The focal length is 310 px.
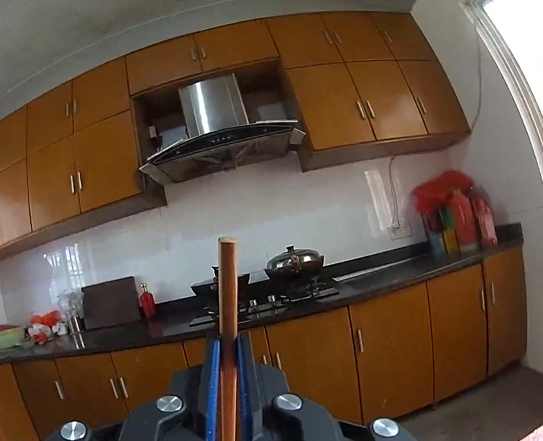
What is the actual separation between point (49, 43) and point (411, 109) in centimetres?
238.0

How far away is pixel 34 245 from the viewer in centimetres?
180.2

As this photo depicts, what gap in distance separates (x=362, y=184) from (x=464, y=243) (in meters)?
0.76

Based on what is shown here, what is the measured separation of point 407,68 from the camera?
172.3cm

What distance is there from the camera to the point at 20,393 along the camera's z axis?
1189mm

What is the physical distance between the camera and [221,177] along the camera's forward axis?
1977mm

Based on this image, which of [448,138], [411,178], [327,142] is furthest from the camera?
[411,178]

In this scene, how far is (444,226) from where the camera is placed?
1.80 metres

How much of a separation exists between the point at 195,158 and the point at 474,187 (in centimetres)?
173.8

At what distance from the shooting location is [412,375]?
1.30 m

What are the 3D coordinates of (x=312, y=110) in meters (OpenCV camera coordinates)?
(0.237, -0.612, 1.653)

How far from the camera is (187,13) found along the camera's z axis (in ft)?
5.81

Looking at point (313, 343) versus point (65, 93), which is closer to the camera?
point (313, 343)

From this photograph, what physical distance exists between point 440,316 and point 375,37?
172.3cm

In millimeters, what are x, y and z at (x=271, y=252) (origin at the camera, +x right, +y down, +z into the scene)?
(1, 197, 1910)

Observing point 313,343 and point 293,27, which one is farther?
point 293,27

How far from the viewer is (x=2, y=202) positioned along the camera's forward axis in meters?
1.53

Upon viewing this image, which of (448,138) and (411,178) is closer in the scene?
(448,138)

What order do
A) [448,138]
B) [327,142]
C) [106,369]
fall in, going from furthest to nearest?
1. [448,138]
2. [327,142]
3. [106,369]

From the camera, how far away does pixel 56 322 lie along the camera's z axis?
1.73m

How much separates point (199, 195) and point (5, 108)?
1.77 meters

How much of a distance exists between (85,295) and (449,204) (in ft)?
7.92

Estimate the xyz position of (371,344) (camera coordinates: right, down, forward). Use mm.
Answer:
(477, 552, 1308)
